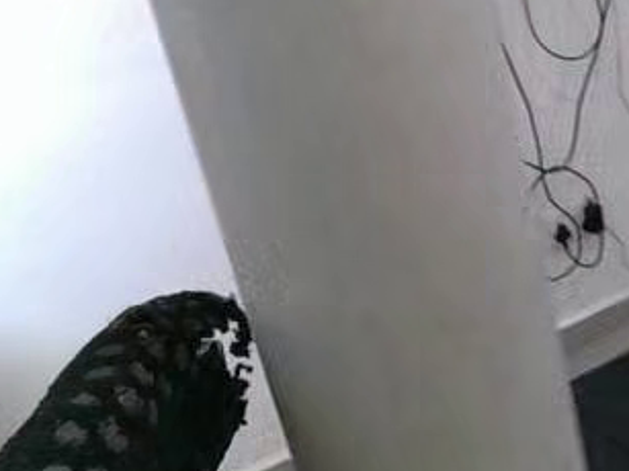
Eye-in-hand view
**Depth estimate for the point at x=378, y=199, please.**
7.9 centimetres.

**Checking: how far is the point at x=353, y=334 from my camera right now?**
8.5 centimetres.

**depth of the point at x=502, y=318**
8.4 centimetres.

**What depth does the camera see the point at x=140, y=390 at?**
7.8 centimetres.

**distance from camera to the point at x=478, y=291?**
8.3 centimetres.

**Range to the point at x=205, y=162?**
9.0 centimetres.

